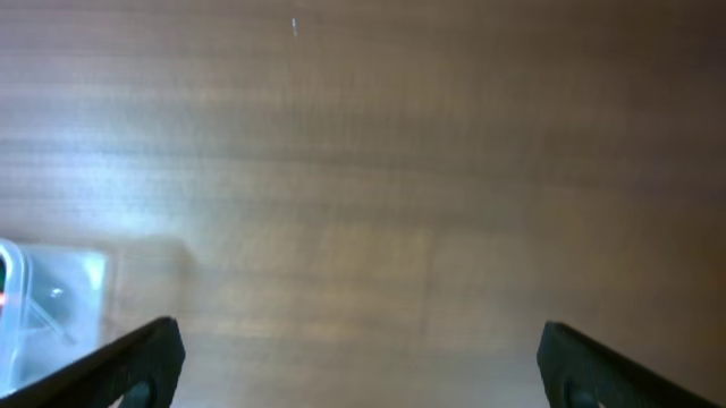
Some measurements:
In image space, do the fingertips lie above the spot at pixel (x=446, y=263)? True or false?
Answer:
false
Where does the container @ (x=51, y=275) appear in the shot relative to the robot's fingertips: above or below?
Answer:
above
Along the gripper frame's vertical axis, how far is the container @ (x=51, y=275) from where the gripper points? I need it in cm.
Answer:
down: 11.9 centimetres
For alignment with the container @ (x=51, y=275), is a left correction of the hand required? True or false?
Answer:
true
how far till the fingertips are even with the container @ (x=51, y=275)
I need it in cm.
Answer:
18.9 centimetres
